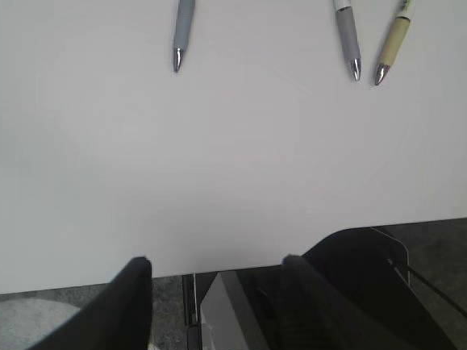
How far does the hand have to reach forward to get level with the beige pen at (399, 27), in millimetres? The beige pen at (399, 27) is 234 millimetres ahead.
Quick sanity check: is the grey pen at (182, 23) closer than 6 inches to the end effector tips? nope
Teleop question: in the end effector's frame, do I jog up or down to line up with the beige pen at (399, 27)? It's up.
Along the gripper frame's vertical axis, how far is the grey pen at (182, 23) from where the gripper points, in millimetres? Go 75 millimetres up.
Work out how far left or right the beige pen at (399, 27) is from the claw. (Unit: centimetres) Probably 14.4 centimetres to the right.
